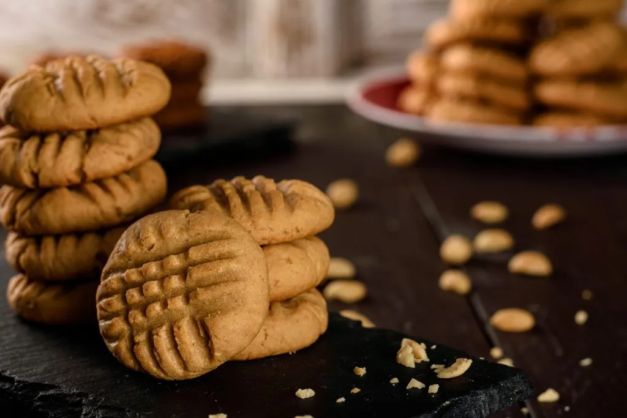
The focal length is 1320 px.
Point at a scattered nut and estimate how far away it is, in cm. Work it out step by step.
Position in the image: (530, 264)
Endpoints: (507, 263), (552, 266)
Apparent size = sqrt((552 - 507)^2 + (266 - 263)^2) = 45 px
Actual size: about 1.8 cm
Distance = focal length * actual size / apparent size = 1320 * 1.8 / 45 = 52.8 cm
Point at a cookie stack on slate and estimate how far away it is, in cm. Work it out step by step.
Position in the image: (281, 251)
Endpoints: (253, 179), (309, 344)
Apparent size = sqrt((309 - 253)^2 + (344 - 179)^2) = 174 px
Actual size: about 5.4 cm
Distance = focal length * actual size / apparent size = 1320 * 5.4 / 174 = 41.0 cm
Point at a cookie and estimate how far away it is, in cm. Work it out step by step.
Position in the image: (182, 293)
Endpoints: (112, 352), (251, 237)
Apparent size = sqrt((251 - 112)^2 + (352 - 237)^2) = 180 px
Actual size: about 5.2 cm
Distance = focal length * actual size / apparent size = 1320 * 5.2 / 180 = 38.1 cm
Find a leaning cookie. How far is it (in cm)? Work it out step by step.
Position in the image: (289, 327)
Endpoints: (231, 359), (325, 302)
Apparent size = sqrt((325 - 231)^2 + (359 - 302)^2) = 110 px
Actual size: about 3.4 cm
Distance = focal length * actual size / apparent size = 1320 * 3.4 / 110 = 40.8 cm
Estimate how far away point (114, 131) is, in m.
0.42
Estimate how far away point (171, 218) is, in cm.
39.0
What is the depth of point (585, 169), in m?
0.69
